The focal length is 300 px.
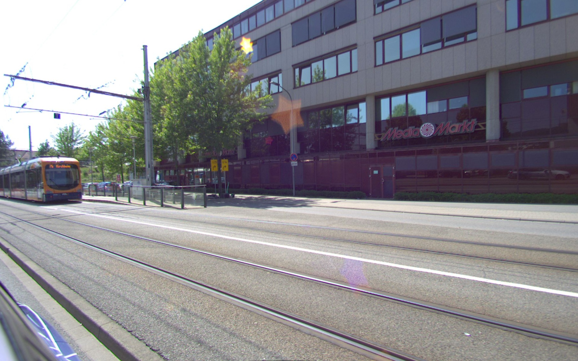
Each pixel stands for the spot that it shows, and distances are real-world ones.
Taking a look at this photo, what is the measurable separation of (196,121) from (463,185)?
1764 cm

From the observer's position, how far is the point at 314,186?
2363cm

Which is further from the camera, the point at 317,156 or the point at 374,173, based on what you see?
the point at 317,156

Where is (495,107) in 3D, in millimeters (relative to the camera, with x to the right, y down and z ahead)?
(11895, -3948, 16904)

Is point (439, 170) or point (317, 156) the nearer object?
point (439, 170)

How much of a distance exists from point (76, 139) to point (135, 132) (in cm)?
3360

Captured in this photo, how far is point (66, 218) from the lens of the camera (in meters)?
12.2

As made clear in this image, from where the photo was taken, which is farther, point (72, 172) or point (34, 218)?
point (72, 172)

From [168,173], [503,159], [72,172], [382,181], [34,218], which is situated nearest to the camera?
[34,218]

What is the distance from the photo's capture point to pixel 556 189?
47.6 ft

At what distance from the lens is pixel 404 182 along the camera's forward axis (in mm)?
19136

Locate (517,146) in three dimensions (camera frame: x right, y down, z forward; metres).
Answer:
(11.90, -1.66, 15.38)

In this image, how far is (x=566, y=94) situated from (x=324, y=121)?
15111 millimetres

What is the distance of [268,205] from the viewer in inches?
685

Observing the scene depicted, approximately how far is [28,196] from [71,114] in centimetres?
1155

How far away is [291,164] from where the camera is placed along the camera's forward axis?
25089 mm

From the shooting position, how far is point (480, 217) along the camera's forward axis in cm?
972

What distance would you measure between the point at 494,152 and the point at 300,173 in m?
13.0

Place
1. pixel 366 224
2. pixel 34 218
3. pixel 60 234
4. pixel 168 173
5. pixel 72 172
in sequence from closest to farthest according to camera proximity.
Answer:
1. pixel 366 224
2. pixel 60 234
3. pixel 34 218
4. pixel 72 172
5. pixel 168 173

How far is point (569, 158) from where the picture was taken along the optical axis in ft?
46.3

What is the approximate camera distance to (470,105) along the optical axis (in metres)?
18.4

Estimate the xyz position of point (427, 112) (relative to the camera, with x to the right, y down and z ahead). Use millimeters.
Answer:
(9644, -4380, 20203)

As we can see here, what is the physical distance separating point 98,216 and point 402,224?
471 inches
